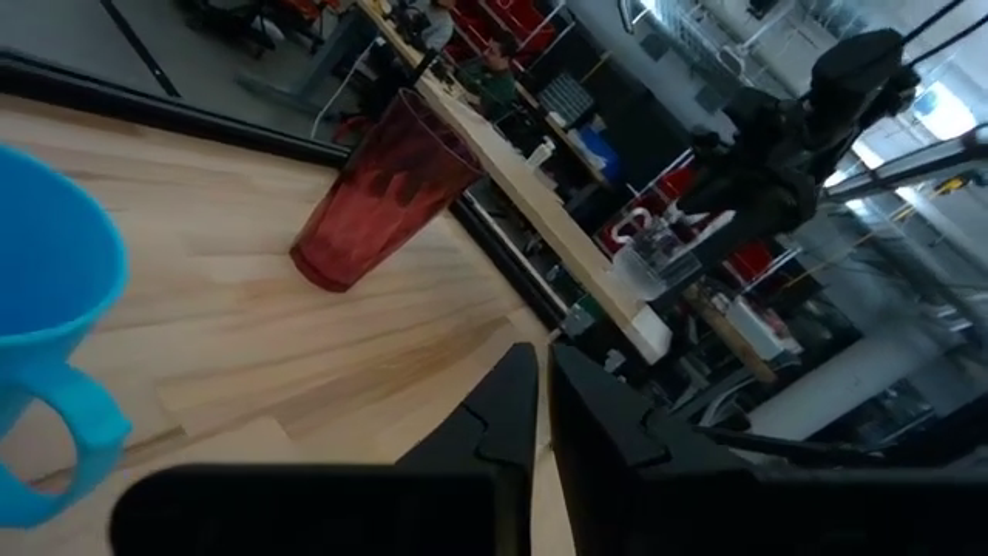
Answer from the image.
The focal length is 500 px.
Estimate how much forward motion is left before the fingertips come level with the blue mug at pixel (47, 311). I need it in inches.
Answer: 2.7
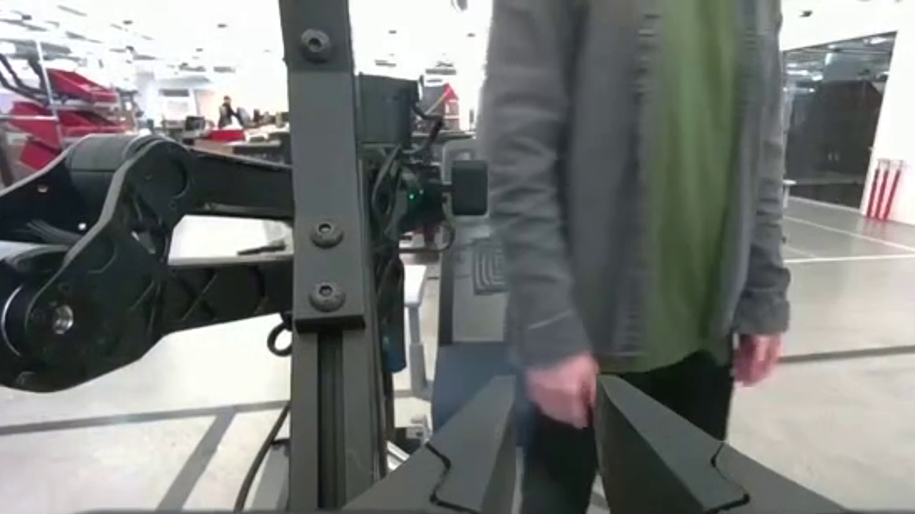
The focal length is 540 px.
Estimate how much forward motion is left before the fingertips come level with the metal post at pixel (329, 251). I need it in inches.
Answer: 2.2
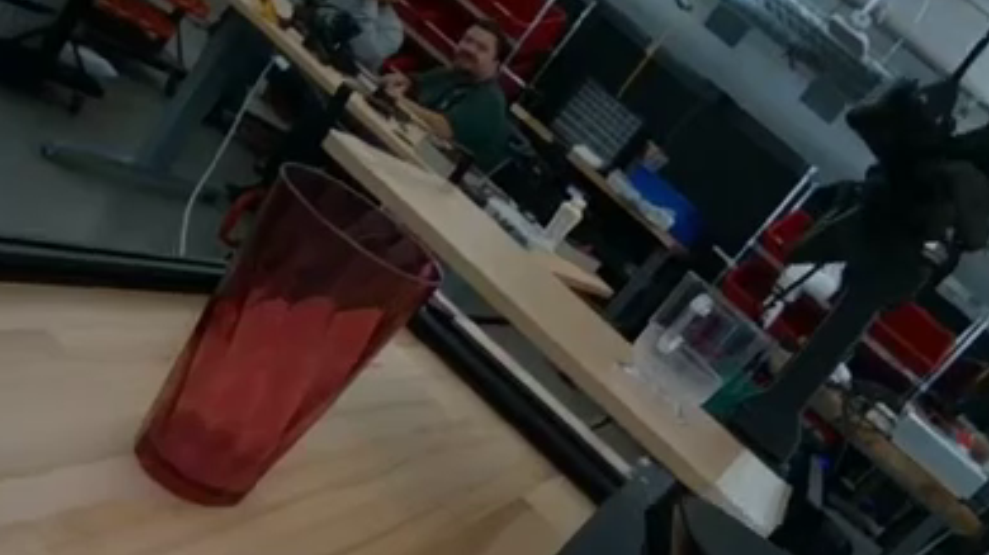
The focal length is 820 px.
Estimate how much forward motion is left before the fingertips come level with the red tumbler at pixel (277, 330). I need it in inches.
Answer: 10.5
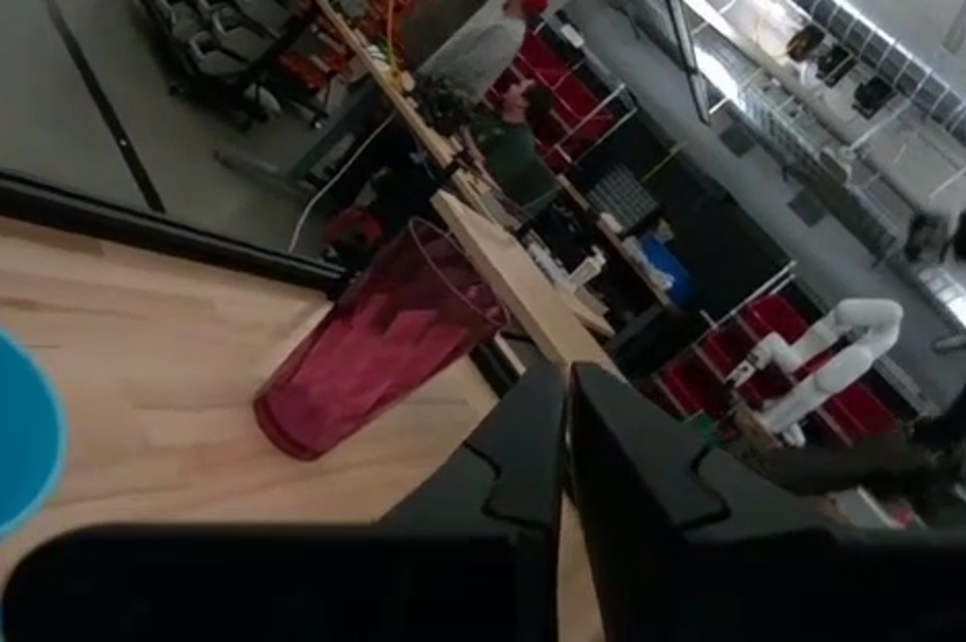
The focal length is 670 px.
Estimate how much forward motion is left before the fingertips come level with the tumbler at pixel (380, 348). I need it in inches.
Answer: 10.7
